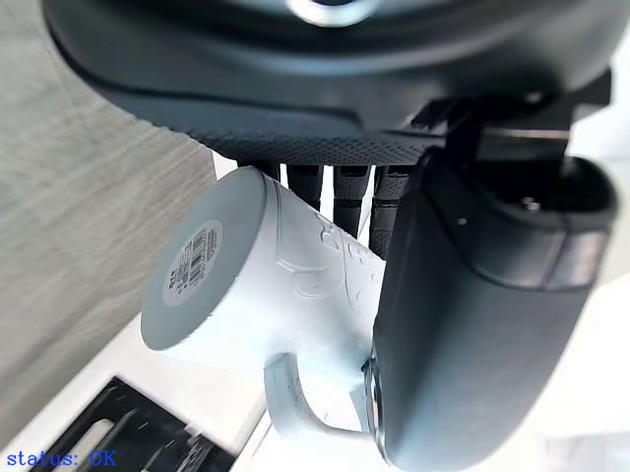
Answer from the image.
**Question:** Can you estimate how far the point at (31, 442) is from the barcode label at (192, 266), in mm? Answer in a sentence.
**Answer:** The straight-line distance between the barcode label at (192, 266) and the point at (31, 442) is 1513 millimetres.

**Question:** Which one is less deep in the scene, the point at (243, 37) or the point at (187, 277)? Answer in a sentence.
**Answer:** Between the point at (243, 37) and the point at (187, 277), the one closer to the camera is the point at (243, 37).

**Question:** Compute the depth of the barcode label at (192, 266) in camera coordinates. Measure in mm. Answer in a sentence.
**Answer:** The barcode label at (192, 266) is at a depth of 92 millimetres.

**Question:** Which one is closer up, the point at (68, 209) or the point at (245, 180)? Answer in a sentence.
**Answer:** Between the point at (68, 209) and the point at (245, 180), the one that comes first in depth is the point at (245, 180).

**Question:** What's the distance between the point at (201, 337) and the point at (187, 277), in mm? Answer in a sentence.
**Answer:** A string stretched from the point at (201, 337) to the point at (187, 277) would measure 23 millimetres.

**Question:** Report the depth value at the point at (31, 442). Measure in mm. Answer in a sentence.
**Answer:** The point at (31, 442) lies at roughly 992 millimetres from the camera.

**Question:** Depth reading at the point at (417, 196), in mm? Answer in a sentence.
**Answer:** Looking through the camera, the point at (417, 196) is about 54 millimetres away.

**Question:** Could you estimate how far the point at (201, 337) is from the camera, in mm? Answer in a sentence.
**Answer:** The estimated depth of the point at (201, 337) from the camera is 76 millimetres.

